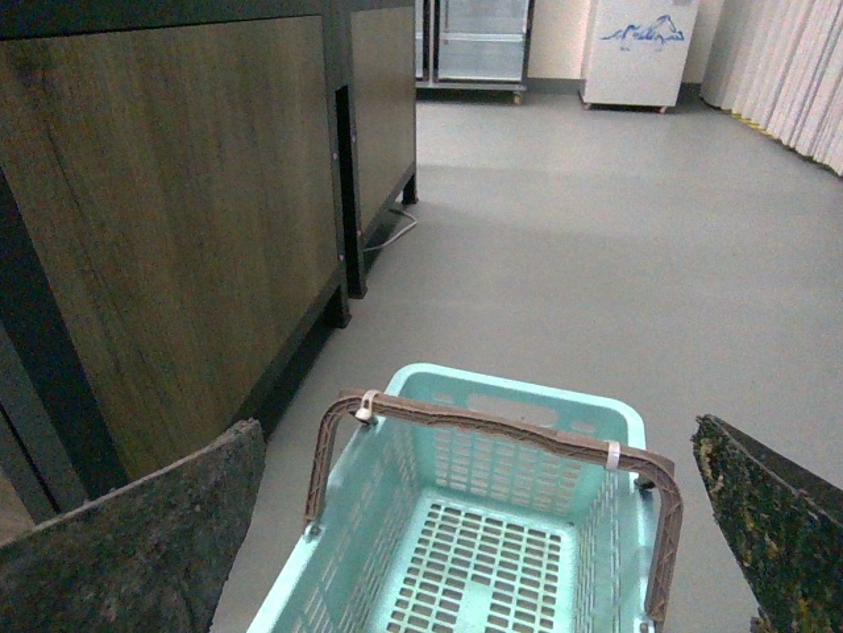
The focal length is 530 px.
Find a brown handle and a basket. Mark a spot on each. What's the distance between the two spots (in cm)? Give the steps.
Brown handle: pixel (653, 467), depth ≈ 36.5 cm
Basket: pixel (461, 520), depth ≈ 67.1 cm
Gap across the image ≈ 18.7 cm
Depth gap = 67.1 - 36.5 = 30.6 cm
Distance = sqrt(gap across the image^2 + depth gap^2) = sqrt(18.7^2 + 30.6^2) = 35.9 cm
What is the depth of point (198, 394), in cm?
59.4
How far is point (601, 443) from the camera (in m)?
0.378
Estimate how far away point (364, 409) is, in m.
0.421
